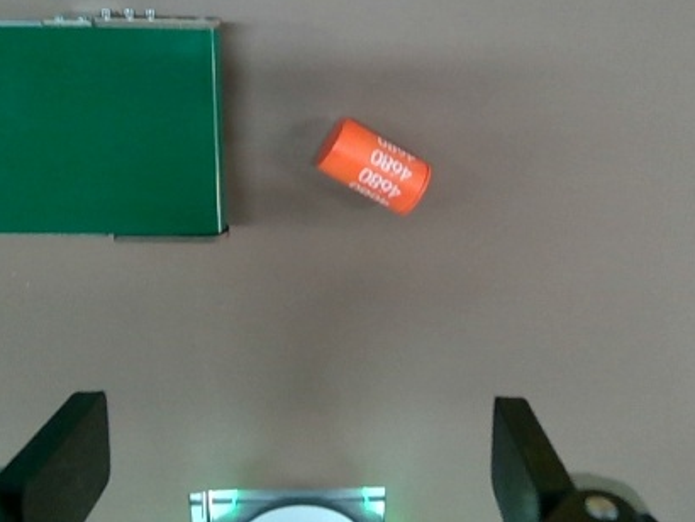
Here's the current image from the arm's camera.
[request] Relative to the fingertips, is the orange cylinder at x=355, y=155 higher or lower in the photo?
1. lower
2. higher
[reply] 2.
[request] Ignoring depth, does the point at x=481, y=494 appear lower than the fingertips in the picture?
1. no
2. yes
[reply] 2.
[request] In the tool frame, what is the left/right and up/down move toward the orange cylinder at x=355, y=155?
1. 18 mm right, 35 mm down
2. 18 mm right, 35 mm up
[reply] 2.
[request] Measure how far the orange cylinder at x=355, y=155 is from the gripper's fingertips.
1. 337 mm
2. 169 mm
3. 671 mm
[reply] 1.
